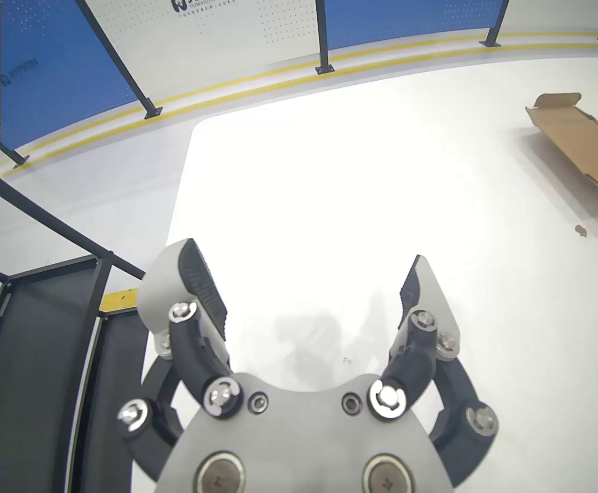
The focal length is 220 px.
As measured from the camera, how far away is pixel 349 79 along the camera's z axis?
4.746ft

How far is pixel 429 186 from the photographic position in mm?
226

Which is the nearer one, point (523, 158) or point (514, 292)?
point (514, 292)

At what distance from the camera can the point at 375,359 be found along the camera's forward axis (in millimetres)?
150

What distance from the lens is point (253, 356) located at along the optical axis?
0.159 m

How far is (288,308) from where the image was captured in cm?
17.5

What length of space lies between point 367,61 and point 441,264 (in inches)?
75.75

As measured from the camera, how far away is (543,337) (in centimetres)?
14.3

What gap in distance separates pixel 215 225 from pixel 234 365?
13.4 centimetres

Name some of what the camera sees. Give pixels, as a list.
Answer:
- carton (565, 131)

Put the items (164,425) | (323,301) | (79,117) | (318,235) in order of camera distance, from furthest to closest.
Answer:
(79,117), (318,235), (323,301), (164,425)

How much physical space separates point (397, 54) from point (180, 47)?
57.78 inches

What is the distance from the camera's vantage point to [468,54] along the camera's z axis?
1590mm

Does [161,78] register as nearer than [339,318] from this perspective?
No

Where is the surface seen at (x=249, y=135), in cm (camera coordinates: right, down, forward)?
(-7.7, -15.2, 30.0)

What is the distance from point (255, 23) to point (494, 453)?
185.3cm

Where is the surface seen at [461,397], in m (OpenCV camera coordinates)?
(0.050, 0.049, 0.068)

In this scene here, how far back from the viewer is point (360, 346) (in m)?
0.155
